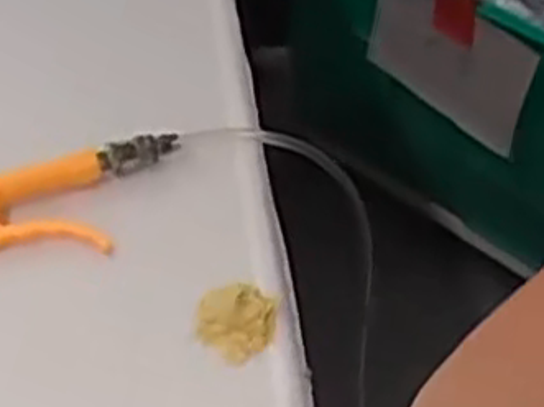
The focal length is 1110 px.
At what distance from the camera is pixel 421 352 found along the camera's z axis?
89.0cm

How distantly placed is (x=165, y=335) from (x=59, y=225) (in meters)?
0.12

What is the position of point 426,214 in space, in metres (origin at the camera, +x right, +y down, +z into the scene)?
(0.251, 0.017, 1.796)

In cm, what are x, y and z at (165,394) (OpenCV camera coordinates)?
(-6.5, 11.8, 69.6)

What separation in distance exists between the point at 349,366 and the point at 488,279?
0.82 meters

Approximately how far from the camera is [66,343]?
2.317 ft

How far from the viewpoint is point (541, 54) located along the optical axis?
148.5 centimetres

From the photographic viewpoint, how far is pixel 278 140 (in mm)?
852

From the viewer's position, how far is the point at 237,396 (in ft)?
2.27

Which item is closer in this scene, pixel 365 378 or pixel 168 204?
pixel 168 204

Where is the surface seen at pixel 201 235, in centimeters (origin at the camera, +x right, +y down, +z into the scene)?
(-4.7, 2.2, 77.2)

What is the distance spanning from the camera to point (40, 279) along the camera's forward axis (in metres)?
0.75

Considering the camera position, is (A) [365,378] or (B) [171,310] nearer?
(B) [171,310]

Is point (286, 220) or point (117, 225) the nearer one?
point (117, 225)

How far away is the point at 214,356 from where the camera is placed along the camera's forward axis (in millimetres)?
703

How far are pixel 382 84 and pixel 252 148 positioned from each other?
900 mm

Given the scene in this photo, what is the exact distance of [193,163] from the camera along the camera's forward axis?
80.5cm

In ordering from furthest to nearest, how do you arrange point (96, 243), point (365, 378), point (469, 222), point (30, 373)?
point (469, 222) > point (365, 378) > point (96, 243) > point (30, 373)

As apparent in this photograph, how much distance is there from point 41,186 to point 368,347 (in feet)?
0.91

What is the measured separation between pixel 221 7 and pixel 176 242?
1.198 ft

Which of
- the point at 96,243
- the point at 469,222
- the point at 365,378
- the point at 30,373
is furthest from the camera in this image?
the point at 469,222

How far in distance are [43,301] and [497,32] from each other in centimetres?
94.5

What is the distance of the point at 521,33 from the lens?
1.47 m
